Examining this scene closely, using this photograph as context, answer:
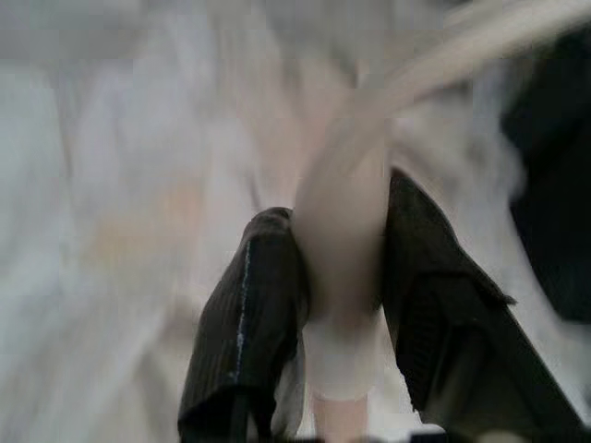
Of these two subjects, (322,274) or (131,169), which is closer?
(322,274)

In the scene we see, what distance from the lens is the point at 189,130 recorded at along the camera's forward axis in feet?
2.956

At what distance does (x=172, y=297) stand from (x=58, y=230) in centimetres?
29.8

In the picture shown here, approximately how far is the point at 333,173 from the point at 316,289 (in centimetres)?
2.7

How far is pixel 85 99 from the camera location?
0.904m

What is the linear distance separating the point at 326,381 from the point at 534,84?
3.424ft

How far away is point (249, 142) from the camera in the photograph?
2.969 feet

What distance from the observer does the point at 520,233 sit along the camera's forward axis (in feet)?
2.907

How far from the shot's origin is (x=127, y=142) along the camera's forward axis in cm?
86.5

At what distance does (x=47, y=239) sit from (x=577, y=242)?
3.627 ft

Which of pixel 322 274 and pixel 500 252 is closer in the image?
pixel 322 274

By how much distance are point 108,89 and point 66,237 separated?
39.2 cm

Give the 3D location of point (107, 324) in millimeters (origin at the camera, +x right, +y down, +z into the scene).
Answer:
(-353, 202, 681)

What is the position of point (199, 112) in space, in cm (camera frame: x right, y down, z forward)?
(-24.7, -26.0, 93.1)

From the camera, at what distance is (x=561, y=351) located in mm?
786

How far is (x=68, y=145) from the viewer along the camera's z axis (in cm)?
84.6

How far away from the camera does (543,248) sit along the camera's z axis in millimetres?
834

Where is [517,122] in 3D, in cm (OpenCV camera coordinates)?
(58.0, -24.6, 97.8)

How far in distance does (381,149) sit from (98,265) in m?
0.822

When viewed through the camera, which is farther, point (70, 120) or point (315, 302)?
point (70, 120)

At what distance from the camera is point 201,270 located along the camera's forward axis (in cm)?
76.1
